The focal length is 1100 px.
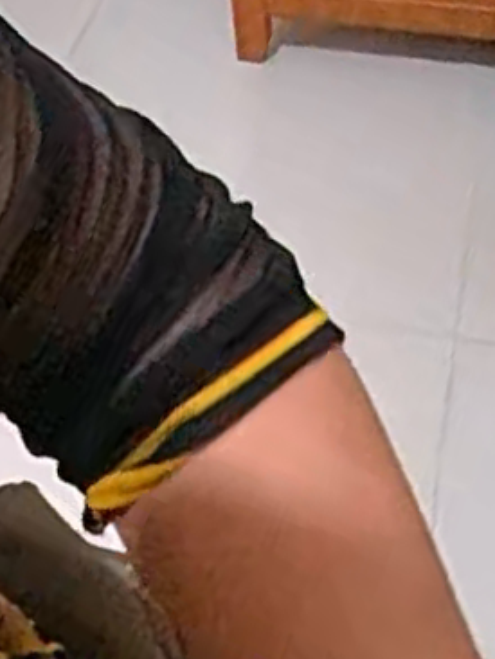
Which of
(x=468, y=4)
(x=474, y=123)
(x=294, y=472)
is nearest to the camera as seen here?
(x=294, y=472)

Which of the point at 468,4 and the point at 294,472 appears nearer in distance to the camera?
the point at 294,472

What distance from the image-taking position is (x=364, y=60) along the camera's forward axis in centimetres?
159.1

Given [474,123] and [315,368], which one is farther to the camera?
[474,123]

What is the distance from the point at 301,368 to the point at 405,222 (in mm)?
1479

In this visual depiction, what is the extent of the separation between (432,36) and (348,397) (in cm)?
129.9

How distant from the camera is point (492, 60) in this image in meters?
1.504

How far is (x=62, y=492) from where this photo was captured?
35.1 cm

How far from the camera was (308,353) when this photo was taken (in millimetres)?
306

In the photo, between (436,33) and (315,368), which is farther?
(436,33)

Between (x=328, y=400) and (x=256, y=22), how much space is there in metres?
1.331

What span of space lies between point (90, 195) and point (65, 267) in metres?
0.022

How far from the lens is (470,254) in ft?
5.617

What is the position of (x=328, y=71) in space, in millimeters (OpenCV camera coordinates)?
(124, -393, 1652)

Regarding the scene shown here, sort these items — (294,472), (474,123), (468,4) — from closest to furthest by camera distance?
(294,472), (468,4), (474,123)

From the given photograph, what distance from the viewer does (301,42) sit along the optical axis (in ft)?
5.267

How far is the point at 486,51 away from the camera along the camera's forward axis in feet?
4.909

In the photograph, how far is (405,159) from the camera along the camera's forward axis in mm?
1681

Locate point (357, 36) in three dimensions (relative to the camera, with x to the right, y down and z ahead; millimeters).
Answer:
(159, -420, 1553)

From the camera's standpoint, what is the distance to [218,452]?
0.296 metres

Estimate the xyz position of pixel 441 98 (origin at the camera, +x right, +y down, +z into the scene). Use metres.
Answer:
(0.286, -0.338, 1.591)
